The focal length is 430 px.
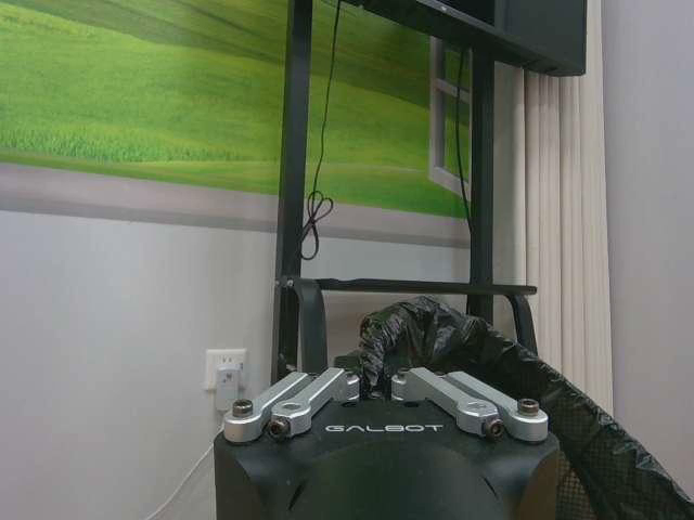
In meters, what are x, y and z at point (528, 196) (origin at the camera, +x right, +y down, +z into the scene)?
(0.479, -0.181, 1.122)

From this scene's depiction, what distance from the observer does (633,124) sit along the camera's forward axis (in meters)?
1.222

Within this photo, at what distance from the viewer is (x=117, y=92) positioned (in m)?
0.830

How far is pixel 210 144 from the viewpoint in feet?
2.962

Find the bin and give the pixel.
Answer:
(607, 456)

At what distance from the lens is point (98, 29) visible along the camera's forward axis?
81.9 cm

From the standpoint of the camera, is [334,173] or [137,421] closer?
[137,421]

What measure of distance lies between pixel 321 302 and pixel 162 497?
0.519 meters

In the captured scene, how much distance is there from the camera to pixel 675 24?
3.772 feet

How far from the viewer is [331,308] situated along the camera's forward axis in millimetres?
1008

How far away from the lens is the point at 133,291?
830mm

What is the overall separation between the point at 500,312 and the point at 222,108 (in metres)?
0.849

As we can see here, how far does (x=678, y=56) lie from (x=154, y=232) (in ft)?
4.567

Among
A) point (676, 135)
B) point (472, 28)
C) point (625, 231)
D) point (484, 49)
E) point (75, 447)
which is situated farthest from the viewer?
point (625, 231)

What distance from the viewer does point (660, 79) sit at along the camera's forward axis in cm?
116.8

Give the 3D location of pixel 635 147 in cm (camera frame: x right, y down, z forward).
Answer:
(82.9, -33.7, 121.4)

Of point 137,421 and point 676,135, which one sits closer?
point 137,421

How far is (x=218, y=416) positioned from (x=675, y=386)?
3.776 feet
